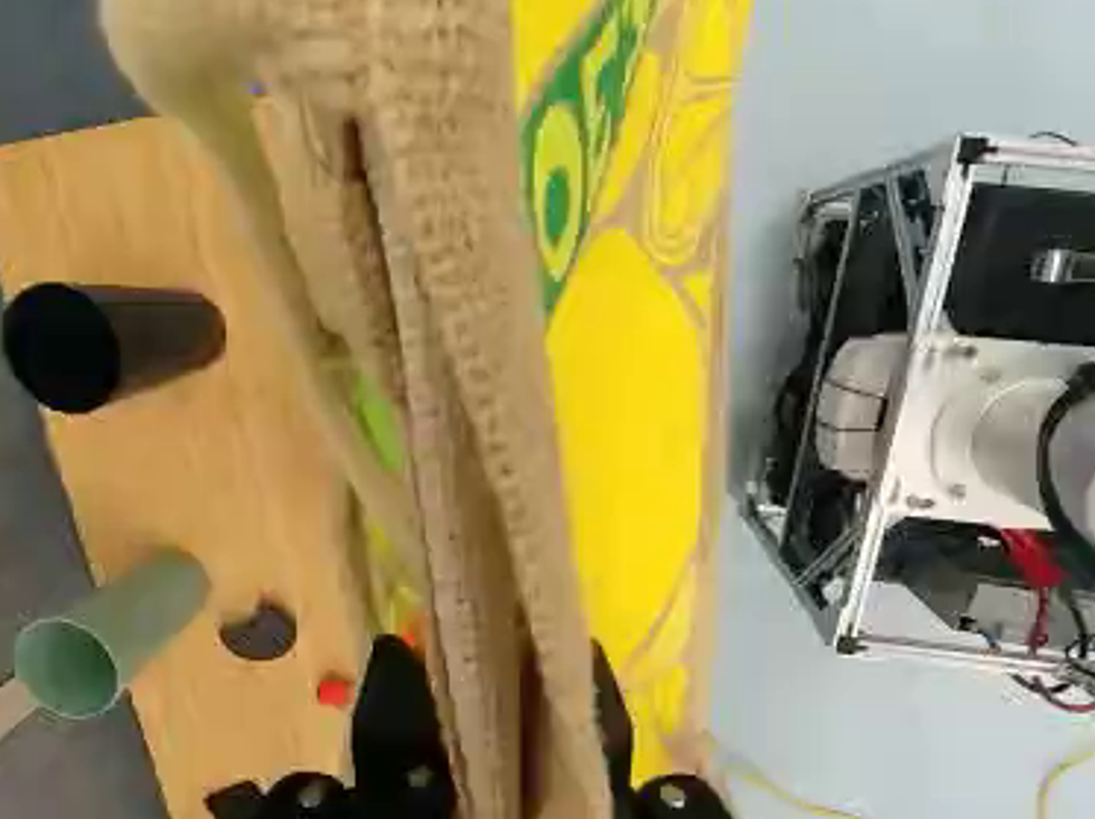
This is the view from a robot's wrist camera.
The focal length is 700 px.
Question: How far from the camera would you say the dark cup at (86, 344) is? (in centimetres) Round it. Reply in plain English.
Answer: The dark cup at (86, 344) sits 54 cm from the camera.

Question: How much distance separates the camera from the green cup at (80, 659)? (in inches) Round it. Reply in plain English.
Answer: In this image, the depth of the green cup at (80, 659) is roughly 23 in.

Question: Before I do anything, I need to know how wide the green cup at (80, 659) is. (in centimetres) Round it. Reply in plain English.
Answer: The green cup at (80, 659) measures 7 cm across.

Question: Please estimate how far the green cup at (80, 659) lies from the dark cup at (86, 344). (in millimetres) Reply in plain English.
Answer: The direct distance between the green cup at (80, 659) and the dark cup at (86, 344) works out to 263 mm.

